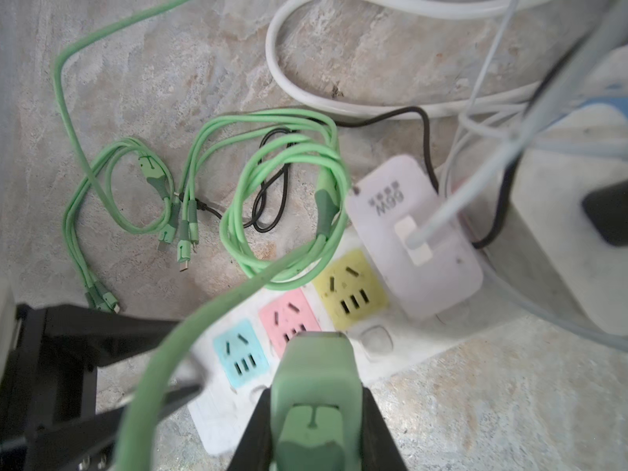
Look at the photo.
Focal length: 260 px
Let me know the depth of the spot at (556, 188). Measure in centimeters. The range from the camera to the spot at (556, 188) is 10.2 cm.
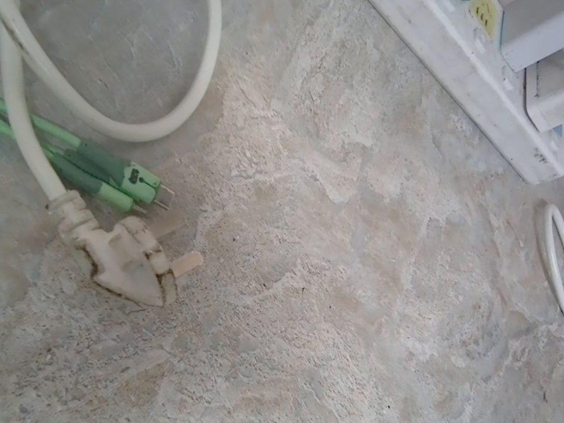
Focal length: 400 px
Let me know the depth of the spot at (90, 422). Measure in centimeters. The range from the camera to the spot at (90, 422) is 13.3 cm.
